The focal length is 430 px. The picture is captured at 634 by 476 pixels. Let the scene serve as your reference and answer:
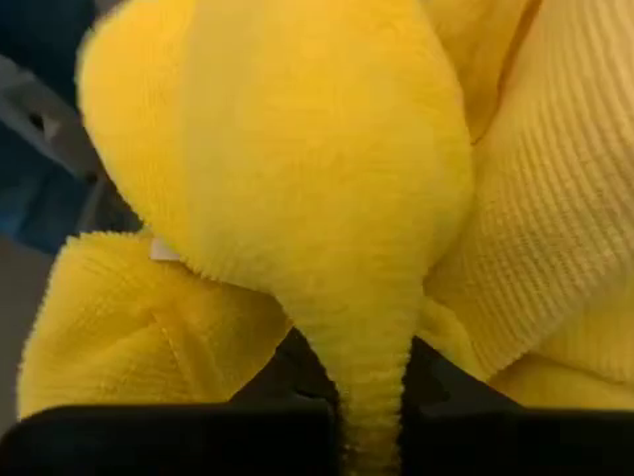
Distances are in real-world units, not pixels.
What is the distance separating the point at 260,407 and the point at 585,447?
2.8 centimetres

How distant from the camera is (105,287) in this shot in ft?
0.36

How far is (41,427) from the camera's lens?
1.36 inches

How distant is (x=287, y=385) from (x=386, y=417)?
2.1 cm

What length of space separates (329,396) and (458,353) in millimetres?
56

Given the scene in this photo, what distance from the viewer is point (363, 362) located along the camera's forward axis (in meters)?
0.07

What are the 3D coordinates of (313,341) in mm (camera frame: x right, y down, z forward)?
(-1, 18, 76)

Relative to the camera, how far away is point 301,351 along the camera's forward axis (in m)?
0.07

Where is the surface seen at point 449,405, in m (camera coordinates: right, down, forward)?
(0.018, 0.022, 0.057)

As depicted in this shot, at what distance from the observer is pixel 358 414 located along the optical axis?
7.3cm

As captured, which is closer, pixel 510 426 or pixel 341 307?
pixel 510 426

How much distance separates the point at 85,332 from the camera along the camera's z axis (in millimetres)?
108

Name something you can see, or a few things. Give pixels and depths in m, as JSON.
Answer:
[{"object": "yellow towel", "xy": [371, 377], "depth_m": 0.073}]

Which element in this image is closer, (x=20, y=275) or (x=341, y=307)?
(x=341, y=307)

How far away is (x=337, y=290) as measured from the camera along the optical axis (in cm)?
8.3

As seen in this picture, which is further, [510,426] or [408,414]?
[408,414]

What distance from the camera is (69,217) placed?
33.59 inches
